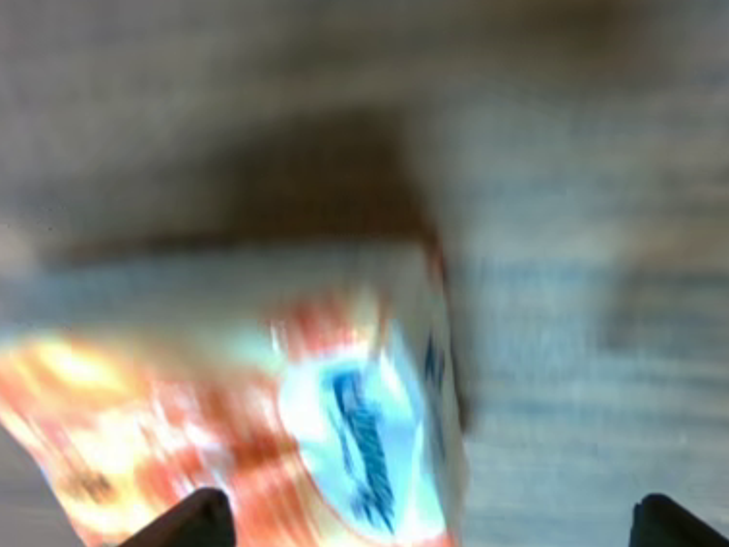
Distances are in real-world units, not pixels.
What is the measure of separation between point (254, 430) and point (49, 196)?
0.05 meters

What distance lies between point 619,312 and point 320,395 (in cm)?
5.0

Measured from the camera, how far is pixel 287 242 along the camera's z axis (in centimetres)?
10.5

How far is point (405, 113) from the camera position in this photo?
0.09m

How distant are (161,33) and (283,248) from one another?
0.04 meters

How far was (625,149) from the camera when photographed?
0.278ft

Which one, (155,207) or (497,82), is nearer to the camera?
(497,82)

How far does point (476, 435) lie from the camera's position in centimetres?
12.0

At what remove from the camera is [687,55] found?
7.6cm

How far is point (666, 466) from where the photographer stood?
11.4 centimetres

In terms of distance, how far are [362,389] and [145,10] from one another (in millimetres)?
59

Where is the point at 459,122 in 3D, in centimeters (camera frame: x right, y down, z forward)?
(1.3, -2.1, 8.8)

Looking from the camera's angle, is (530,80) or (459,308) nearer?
(530,80)

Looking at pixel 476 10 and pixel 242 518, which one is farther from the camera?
pixel 242 518

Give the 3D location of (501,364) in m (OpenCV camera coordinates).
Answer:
(0.024, 0.016, 0.109)

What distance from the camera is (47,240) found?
115 mm

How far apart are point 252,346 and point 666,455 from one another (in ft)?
0.26

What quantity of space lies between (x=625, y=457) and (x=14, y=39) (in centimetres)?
12.2

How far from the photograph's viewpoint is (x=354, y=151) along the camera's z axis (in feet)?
0.31

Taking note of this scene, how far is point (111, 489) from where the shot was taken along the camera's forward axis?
0.378ft

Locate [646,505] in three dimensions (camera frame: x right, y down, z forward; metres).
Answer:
(0.040, 0.033, 0.084)
